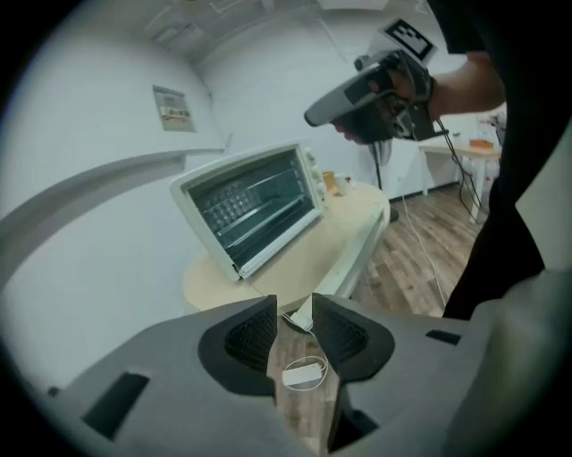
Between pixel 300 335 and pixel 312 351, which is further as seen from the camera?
pixel 300 335

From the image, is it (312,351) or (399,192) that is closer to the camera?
(312,351)

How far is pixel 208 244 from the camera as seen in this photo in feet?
0.84

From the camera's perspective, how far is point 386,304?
71.8cm

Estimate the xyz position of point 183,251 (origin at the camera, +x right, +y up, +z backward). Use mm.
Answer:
(-872, -189, -945)

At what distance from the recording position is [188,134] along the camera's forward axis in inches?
38.60

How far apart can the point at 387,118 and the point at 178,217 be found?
53.43 inches

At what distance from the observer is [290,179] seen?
1.530 ft

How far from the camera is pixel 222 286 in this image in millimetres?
336

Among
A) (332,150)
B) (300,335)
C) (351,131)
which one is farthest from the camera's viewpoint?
(332,150)

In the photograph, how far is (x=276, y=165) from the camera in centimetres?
42.2

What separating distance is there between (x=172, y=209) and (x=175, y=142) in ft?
1.96

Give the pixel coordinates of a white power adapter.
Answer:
(304, 374)

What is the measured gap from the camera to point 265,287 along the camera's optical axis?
0.29 metres

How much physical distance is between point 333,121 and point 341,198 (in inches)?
18.34

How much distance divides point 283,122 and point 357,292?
1898mm

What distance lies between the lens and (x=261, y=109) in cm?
130.5

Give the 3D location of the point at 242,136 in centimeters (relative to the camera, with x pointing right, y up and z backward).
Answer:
(-59.0, 118.1, -147.2)
